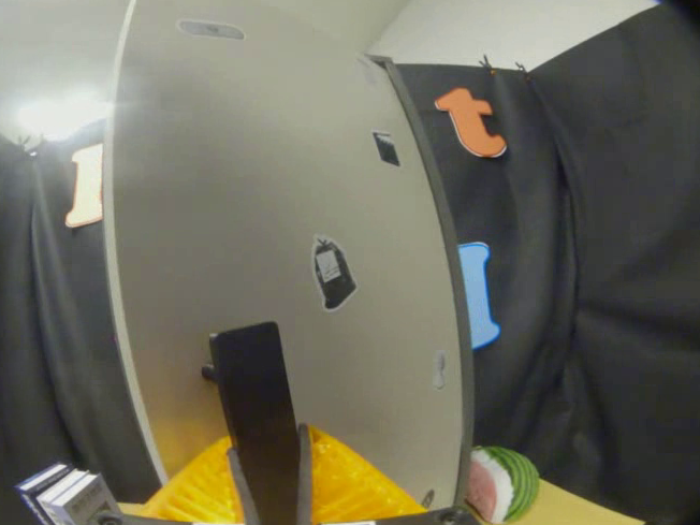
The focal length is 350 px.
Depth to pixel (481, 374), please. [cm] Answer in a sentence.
Along the camera's viewing axis, pixel (481, 374) is 87.8 centimeters out.
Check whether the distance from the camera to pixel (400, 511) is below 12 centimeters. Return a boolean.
True
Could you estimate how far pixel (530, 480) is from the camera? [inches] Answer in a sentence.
Pixel (530, 480) sits 19.8 inches from the camera.
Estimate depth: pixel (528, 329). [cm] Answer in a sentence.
From where the picture was taken, pixel (528, 329) is about 88.5 centimeters away.
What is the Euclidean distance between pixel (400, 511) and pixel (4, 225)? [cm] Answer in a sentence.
The real-world distance between pixel (400, 511) and pixel (4, 225) is approximately 110.7 centimeters.
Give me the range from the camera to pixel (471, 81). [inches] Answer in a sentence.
Pixel (471, 81) appears at a camera distance of 37.6 inches.
